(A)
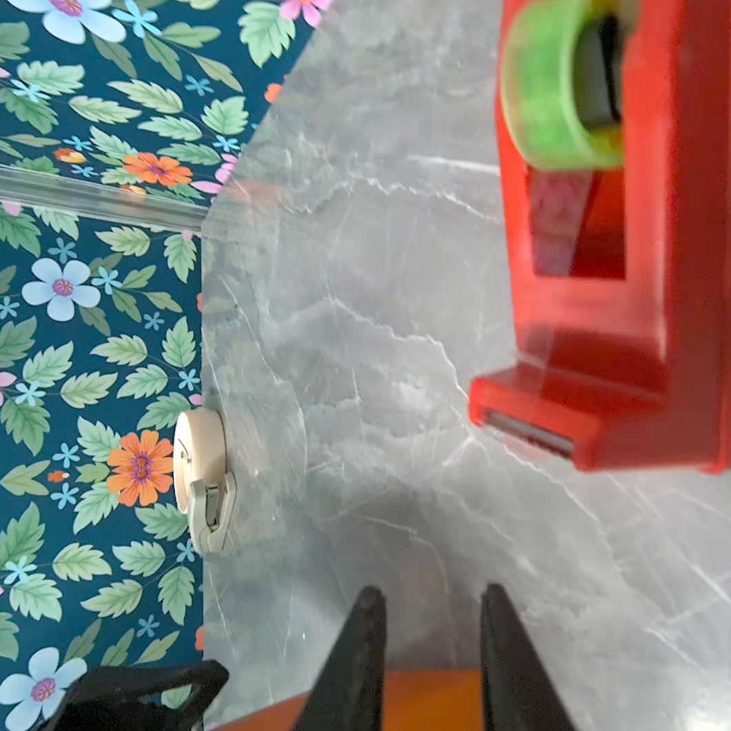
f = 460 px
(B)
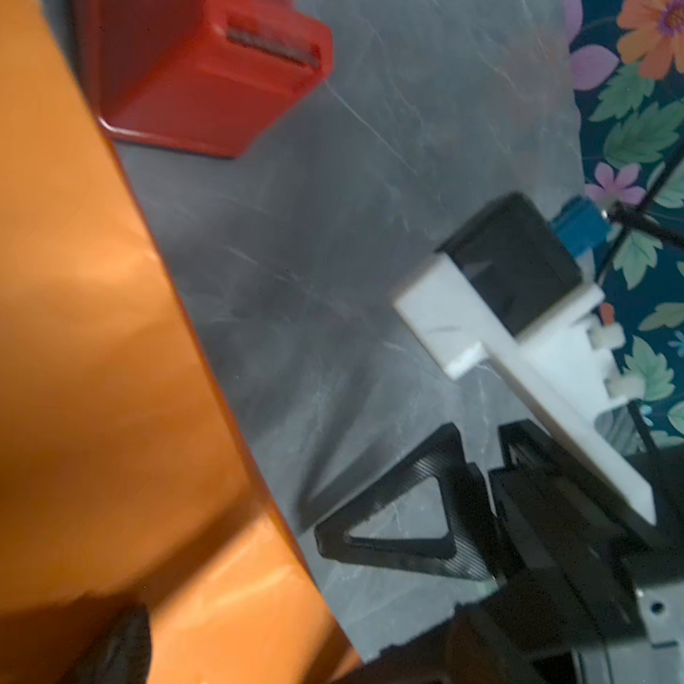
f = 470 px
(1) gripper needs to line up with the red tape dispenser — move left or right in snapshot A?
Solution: right
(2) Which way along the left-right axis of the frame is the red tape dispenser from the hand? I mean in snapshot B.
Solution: left
